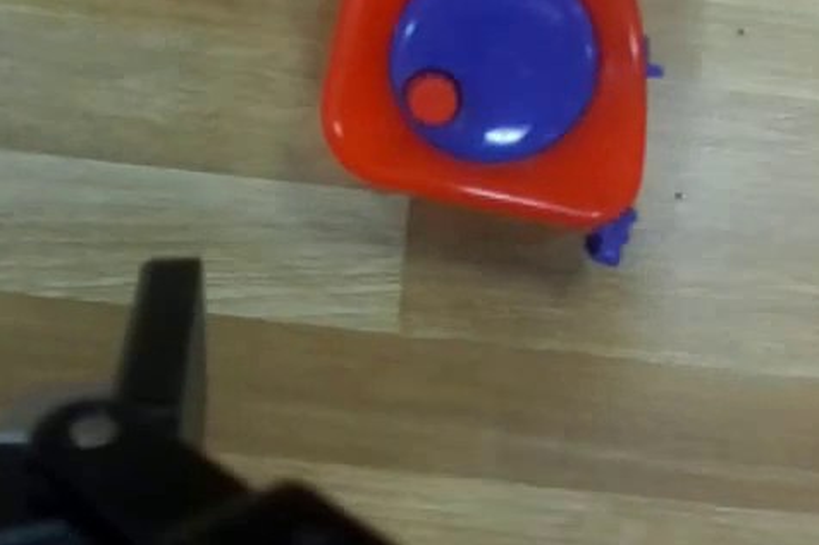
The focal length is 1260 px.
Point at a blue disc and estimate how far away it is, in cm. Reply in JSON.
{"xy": [496, 33], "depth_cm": 20.5}
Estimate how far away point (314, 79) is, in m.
0.239
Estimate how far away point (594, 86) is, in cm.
20.8
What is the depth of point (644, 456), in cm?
24.7
